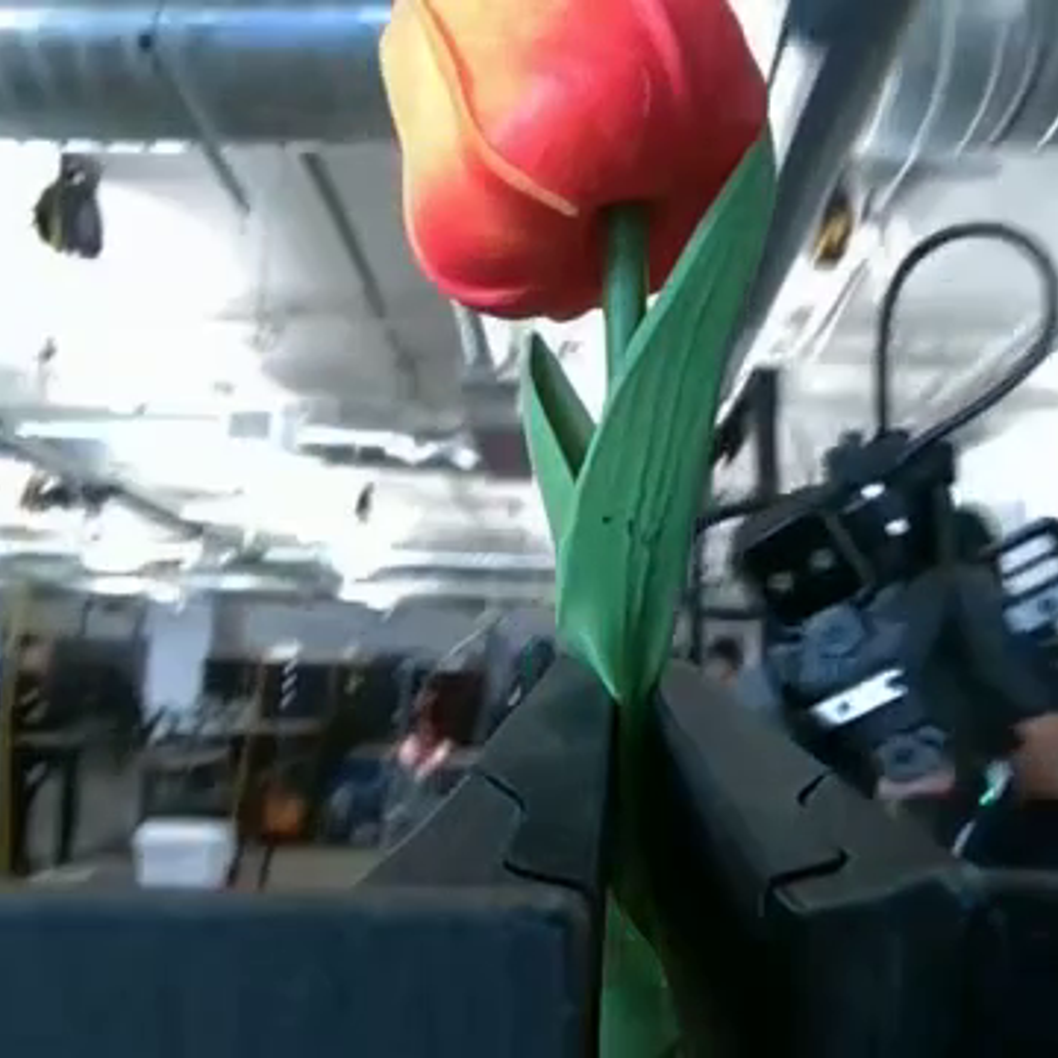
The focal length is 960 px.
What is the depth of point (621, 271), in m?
0.10
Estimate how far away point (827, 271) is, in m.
2.84
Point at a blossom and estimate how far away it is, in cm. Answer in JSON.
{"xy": [562, 133], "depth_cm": 9.8}
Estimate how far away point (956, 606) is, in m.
0.34
